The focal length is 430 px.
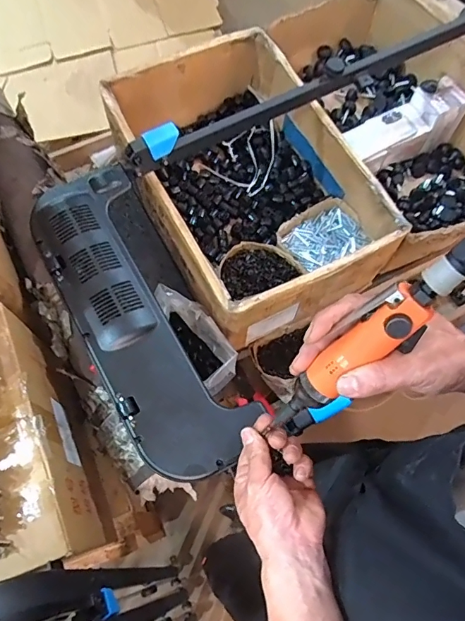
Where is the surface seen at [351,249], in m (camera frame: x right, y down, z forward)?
(0.218, -0.106, 0.834)

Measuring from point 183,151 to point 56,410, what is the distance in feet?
1.537

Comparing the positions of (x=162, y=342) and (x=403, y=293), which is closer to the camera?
(x=403, y=293)

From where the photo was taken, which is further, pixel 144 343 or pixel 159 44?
pixel 159 44

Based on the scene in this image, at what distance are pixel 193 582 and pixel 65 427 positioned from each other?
0.877 m

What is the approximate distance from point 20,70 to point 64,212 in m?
1.675

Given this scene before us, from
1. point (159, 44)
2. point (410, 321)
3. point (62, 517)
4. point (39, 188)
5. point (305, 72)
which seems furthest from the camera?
point (159, 44)

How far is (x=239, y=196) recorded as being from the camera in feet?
3.150

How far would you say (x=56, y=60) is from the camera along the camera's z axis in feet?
6.538

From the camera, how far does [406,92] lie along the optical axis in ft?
3.614

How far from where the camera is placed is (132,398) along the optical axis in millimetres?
547

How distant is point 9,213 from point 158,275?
0.298 metres

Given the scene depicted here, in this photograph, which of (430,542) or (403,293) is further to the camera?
(403,293)

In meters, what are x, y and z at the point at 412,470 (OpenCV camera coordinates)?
(0.142, 0.127, 0.332)

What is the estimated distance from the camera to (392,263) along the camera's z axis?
34.44 inches

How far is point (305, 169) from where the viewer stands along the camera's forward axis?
0.959 m

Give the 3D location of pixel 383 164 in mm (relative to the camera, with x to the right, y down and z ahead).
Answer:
(317, -297, 988)

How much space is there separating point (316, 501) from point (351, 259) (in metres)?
0.402

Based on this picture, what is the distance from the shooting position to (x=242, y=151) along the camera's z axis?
1006 mm

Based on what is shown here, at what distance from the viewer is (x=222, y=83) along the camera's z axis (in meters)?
1.010

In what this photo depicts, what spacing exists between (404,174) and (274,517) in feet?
2.791

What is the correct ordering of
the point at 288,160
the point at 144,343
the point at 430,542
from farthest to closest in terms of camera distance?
1. the point at 288,160
2. the point at 144,343
3. the point at 430,542

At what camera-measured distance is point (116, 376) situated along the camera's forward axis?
1.841ft
